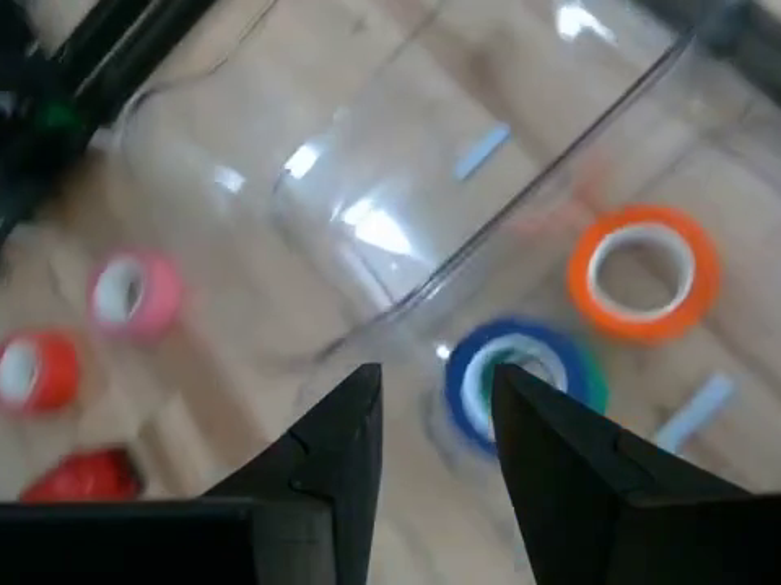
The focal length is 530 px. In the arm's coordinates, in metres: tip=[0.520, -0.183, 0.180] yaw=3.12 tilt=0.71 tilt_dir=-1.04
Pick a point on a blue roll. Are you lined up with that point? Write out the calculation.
Blue roll: pixel (516, 340)
Spot straight below the gripper: (559, 404)
Error right in the image: about -0.010 m
Error up in the image: about 0.026 m
Image right, in the arm's axes = (cos(yaw), sin(yaw)) = (cos(3.12), sin(3.12)) = (-1.000, 0.022)
Image up, in the arm's axes = (-sin(yaw), cos(yaw)) = (-0.022, -1.000)
Move = error right * image right + error up * image up = -0.010 * (-1.000, 0.022) + 0.026 * (-0.022, -1.000) = (0.009, -0.026) m
Goal = tip + move = (0.520, -0.183) + (0.009, -0.026) = (0.529, -0.209) m
Distance to move = sqrt(0.009^2 + (-0.026)^2) = 0.028 m
Lined up (within 0.02 m)? 0.028 >= 0.02, so no
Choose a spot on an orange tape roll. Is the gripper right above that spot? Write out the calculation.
Orange tape roll: pixel (641, 225)
Spot straight below the gripper: (559, 404)
Error right in the image: about 0.044 m
Error up in the image: about 0.078 m
Image right, in the arm's axes = (cos(yaw), sin(yaw)) = (cos(3.12), sin(3.12)) = (-1.000, 0.022)
Image up, in the arm's axes = (-sin(yaw), cos(yaw)) = (-0.022, -1.000)
Move = error right * image right + error up * image up = 0.044 * (-1.000, 0.022) + 0.078 * (-0.022, -1.000) = (-0.046, -0.077) m
Goal = tip + move = (0.520, -0.183) + (-0.046, -0.077) = (0.474, -0.260) m
Distance to move = sqrt((-0.046)^2 + (-0.077)^2) = 0.090 m
Lined up (within 0.02 m)? 0.090 >= 0.02, so no
